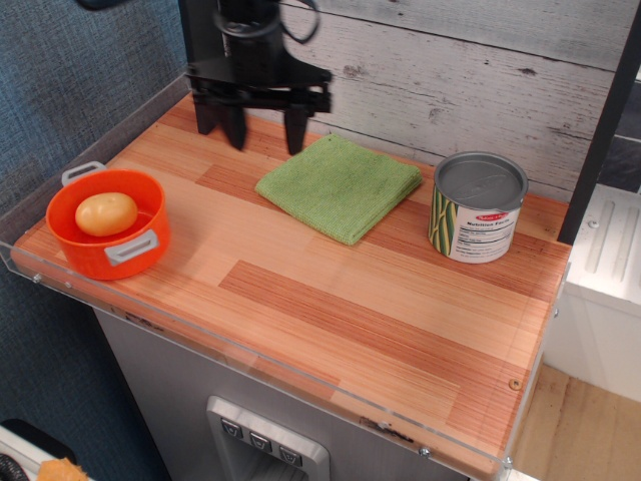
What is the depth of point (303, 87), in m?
0.426
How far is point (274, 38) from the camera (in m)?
0.403
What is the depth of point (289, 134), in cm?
44.7
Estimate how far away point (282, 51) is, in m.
0.432
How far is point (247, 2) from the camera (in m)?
0.363
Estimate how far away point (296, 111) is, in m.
0.426
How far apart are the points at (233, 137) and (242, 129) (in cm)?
1.7
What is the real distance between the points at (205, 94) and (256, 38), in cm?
7.8
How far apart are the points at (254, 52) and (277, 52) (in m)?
0.027
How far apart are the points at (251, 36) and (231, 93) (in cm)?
6.9
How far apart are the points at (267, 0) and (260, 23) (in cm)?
1.4
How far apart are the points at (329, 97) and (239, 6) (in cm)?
9.2
